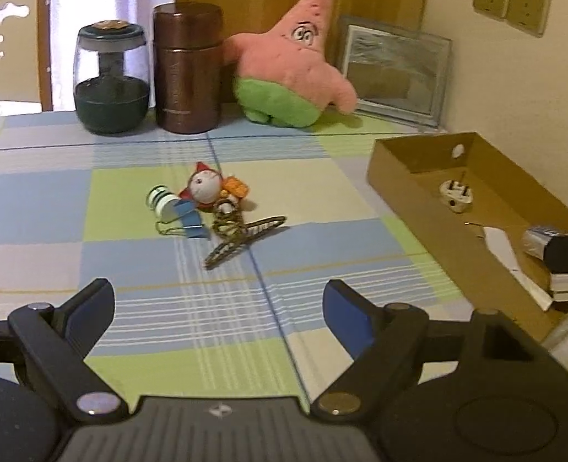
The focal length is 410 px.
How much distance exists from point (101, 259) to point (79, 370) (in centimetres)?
35.5

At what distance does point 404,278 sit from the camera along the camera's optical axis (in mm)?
432

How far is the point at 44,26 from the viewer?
0.937 meters

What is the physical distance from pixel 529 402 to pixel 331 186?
1.647 ft

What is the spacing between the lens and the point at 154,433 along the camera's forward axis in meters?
0.055

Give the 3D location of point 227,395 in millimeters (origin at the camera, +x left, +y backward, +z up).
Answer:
(41, -304, -129)

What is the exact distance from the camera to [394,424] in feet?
0.196

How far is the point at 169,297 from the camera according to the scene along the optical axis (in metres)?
0.372

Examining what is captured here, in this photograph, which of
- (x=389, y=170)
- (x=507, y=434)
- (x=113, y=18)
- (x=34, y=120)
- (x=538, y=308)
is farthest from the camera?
(x=113, y=18)

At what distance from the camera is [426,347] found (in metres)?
0.095

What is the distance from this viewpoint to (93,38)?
487 millimetres

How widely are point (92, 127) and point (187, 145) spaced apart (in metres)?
0.152

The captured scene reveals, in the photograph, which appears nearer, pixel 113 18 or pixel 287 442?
pixel 287 442

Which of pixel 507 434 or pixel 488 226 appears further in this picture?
pixel 488 226

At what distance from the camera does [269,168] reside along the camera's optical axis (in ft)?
1.863

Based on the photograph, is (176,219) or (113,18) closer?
(176,219)

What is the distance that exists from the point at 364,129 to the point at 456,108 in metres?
0.201

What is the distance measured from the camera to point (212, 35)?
0.550 meters

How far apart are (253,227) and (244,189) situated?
2.08 inches

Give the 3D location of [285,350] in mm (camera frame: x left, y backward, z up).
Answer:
(-3, -347, -103)

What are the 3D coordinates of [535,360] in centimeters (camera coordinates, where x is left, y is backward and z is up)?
(-5.6, -7.5, -2.9)

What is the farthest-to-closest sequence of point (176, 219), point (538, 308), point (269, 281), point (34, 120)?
1. point (34, 120)
2. point (176, 219)
3. point (269, 281)
4. point (538, 308)

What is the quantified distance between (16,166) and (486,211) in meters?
0.672
